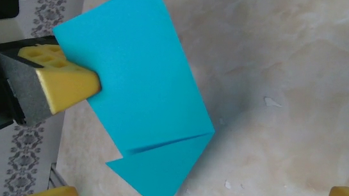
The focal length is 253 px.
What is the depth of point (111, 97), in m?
0.19
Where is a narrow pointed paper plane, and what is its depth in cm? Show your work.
Position in the image: (135, 80)
Edges: (103, 3), (178, 188)
Size in pixels = sqrt((178 - 103)^2 + (188 - 3)^2) = 200 px
True size ≈ 14.7 cm
Distance from the camera = focal length * true size / size in pixels = 253 * 14.7 / 200 = 18.6 cm
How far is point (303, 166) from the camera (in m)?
0.17
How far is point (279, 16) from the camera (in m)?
0.20
